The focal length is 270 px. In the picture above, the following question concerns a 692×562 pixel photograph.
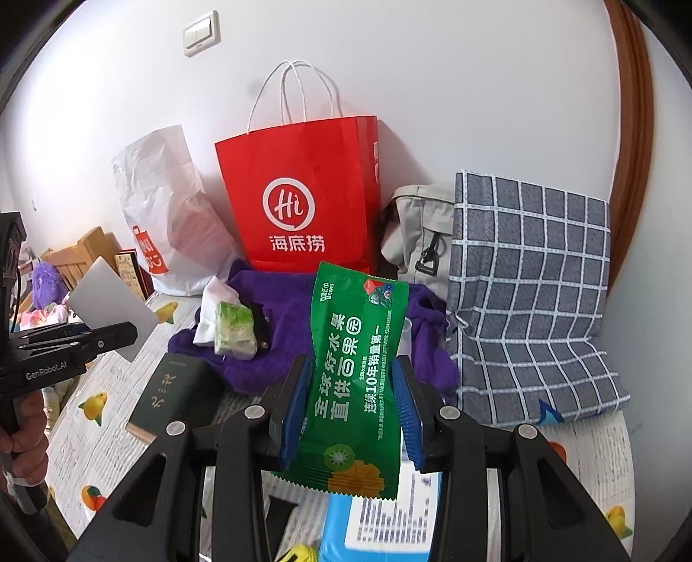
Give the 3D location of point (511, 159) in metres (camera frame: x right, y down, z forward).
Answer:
(0.269, -0.227, 0.347)

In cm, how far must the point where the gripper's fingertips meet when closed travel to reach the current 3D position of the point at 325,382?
2.0

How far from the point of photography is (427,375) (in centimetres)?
26.8

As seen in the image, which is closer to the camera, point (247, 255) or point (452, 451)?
point (452, 451)

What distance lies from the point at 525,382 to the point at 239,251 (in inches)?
20.07

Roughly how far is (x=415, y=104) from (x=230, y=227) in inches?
16.30

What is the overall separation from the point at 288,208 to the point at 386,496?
1.218 ft

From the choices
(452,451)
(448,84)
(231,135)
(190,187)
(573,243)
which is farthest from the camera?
(231,135)

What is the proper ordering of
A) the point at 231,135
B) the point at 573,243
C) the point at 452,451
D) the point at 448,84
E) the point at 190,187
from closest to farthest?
the point at 452,451 → the point at 573,243 → the point at 448,84 → the point at 190,187 → the point at 231,135

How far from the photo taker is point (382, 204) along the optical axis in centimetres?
43.1

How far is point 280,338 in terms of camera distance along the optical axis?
364 millimetres

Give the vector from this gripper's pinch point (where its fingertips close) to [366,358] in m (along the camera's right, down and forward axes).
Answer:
(0.006, -0.006, -0.004)

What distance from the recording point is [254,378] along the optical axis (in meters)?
0.281

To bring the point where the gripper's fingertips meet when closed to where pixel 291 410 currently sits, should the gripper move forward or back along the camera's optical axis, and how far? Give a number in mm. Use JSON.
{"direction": "back", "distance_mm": 49}

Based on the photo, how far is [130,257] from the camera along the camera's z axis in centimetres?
65.3

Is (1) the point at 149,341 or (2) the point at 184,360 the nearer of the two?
(2) the point at 184,360

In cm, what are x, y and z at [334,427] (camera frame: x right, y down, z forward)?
(-0.7, 5.5, 10.0)

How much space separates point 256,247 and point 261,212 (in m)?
0.072

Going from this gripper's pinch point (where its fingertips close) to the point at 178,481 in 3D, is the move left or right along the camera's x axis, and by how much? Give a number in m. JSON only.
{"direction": "left", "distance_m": 0.045}

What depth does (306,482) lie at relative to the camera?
3.29 inches

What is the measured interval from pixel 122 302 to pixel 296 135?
28.5 centimetres

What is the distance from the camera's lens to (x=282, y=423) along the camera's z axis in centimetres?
7.2

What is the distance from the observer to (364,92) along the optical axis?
0.333 metres

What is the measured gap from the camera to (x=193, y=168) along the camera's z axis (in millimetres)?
361

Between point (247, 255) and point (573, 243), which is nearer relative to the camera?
point (573, 243)

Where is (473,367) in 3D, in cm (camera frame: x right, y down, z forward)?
(14.0, 8.4, 27.6)

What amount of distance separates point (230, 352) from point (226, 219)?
318 millimetres
